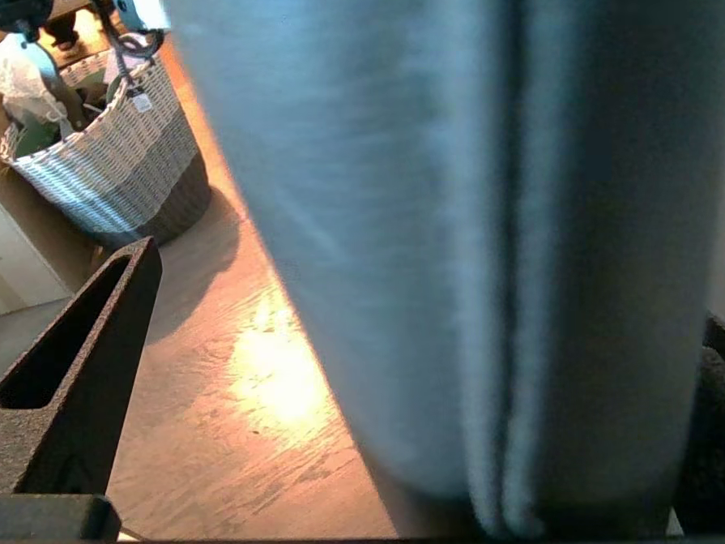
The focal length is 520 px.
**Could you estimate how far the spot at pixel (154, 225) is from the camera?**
117.6 centimetres

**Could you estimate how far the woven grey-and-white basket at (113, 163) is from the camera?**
102.6 centimetres

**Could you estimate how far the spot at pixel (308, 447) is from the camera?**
83.5 centimetres

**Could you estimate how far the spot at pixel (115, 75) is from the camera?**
106.5 centimetres

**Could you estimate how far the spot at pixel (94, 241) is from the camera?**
122.3 centimetres

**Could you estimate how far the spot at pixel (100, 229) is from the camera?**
112.0 centimetres

